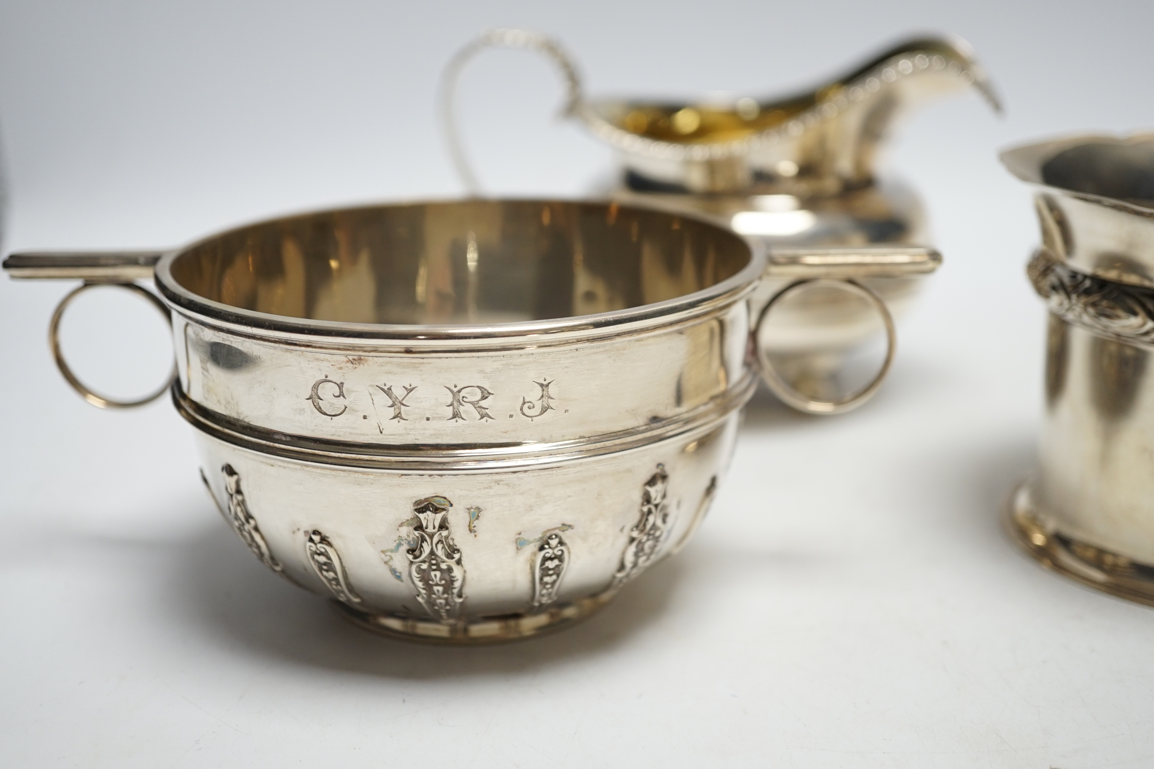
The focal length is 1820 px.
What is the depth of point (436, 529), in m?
0.321
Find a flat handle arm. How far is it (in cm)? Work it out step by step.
Position in the image: (851, 262)
Edge pixels: (767, 264), (941, 259)
Apparent size = √((941 - 767)² + (264 - 259)²) = 174 px
Physical size ≈ 3.4 cm
Distance from the camera = focal length · physical size / apparent size = 1820 · 3.4 / 174 = 35.6 cm
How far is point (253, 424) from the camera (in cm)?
32.5
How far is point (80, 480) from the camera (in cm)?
43.4
